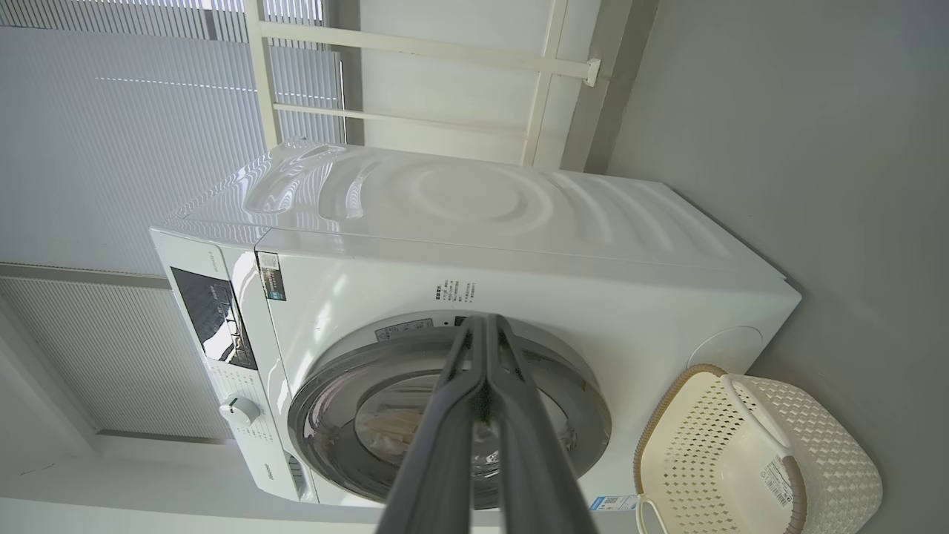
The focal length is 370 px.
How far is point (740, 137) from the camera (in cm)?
61.3
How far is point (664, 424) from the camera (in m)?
0.574
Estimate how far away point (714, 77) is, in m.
0.682
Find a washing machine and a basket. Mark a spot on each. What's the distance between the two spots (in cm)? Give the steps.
Washing machine: pixel (518, 245), depth ≈ 46.8 cm
Basket: pixel (749, 452), depth ≈ 54.5 cm
Difference across the image ≈ 47.4 cm
Depth difference = 54.5 - 46.8 = 7.7 cm
Total distance = sqrt(difference across the image^2 + depth difference^2) = sqrt(47.4^2 + 7.7^2) = 48.0 cm
